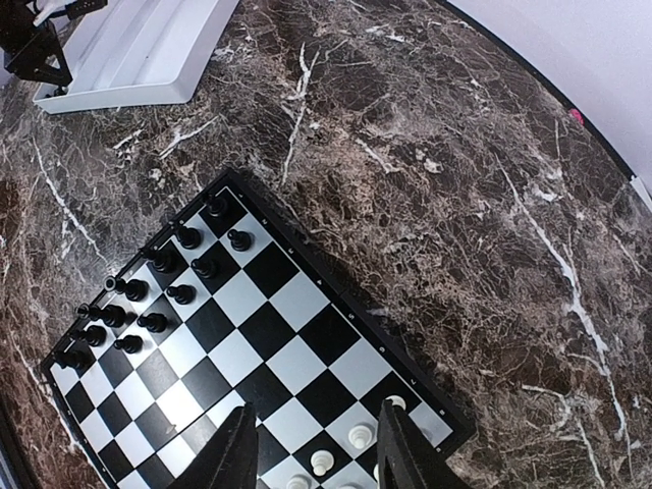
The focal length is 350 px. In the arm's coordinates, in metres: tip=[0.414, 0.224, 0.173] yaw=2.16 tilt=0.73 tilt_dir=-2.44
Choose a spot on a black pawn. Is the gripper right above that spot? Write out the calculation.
Black pawn: at (181, 294)
Going straight down, the gripper lands at: (340, 378)
Error right in the picture ≈ -0.118 m
Error up in the picture ≈ 0.059 m
Picture right, in the arm's axes = (cos(yaw), sin(yaw)) = (cos(2.16), sin(2.16)) = (-0.556, 0.831)
Picture up, in the arm's axes = (-sin(yaw), cos(yaw)) = (-0.831, -0.556)
Move = error right × picture right + error up × picture up = -0.118 × (-0.556, 0.831) + 0.059 × (-0.831, -0.556) = (0.017, -0.131) m
New position = tip + move = (0.414, 0.224) + (0.017, -0.131) = (0.431, 0.093) m
Length of the move = √(0.017² + (-0.131)²) = 0.132 m
Lined up (within 0.02 m)? 0.132 ≥ 0.02, so no
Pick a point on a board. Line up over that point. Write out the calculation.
Board: at (272, 336)
Going straight down, the gripper lands at: (340, 378)
Error right in the picture ≈ -0.048 m
Error up in the picture ≈ 0.029 m
Picture right, in the arm's axes = (cos(yaw), sin(yaw)) = (cos(2.16), sin(2.16)) = (-0.556, 0.831)
Picture up, in the arm's axes = (-sin(yaw), cos(yaw)) = (-0.831, -0.556)
Move = error right × picture right + error up × picture up = -0.048 × (-0.556, 0.831) + 0.029 × (-0.831, -0.556) = (0.003, -0.056) m
New position = tip + move = (0.414, 0.224) + (0.003, -0.056) = (0.417, 0.168) m
Length of the move = √(0.003² + (-0.056)²) = 0.056 m
Lined up before moving (within 0.02 m)? 0.056 ≥ 0.02, so no
